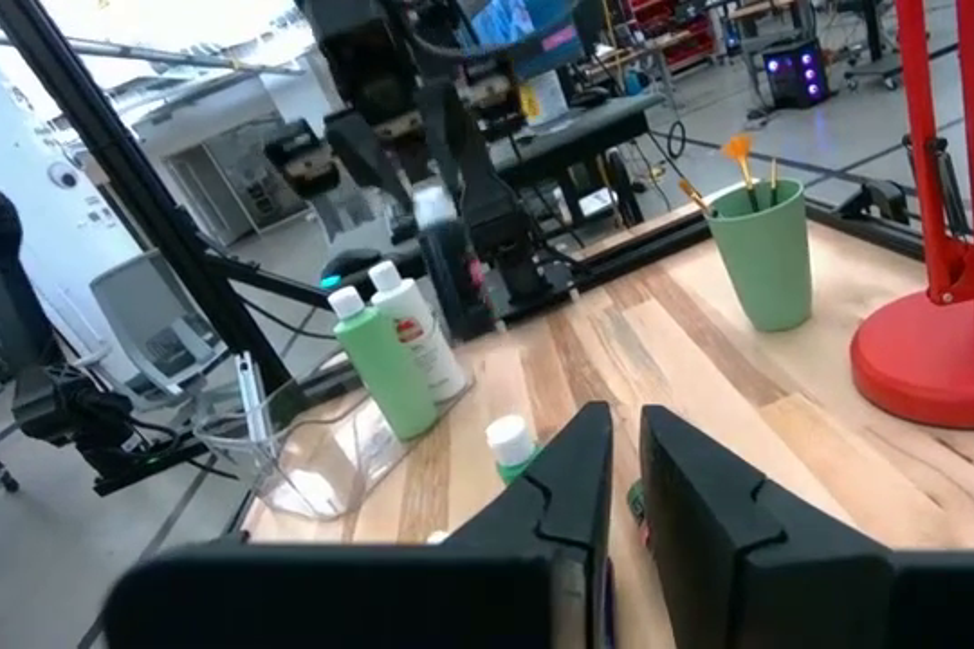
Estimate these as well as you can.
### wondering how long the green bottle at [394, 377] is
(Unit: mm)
171 mm.

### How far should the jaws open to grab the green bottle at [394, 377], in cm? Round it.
5 cm.

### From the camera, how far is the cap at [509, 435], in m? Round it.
0.38 m.

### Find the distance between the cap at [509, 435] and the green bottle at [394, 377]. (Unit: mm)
258 mm.

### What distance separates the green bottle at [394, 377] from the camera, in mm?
594 mm.

